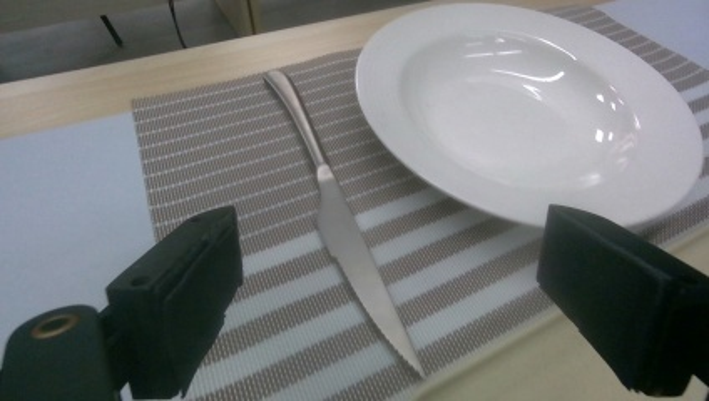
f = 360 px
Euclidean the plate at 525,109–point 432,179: 5 inches
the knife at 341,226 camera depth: 8 inches
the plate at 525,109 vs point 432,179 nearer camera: Point 432,179
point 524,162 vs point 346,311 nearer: Point 346,311
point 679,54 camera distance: 13 inches
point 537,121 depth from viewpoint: 10 inches
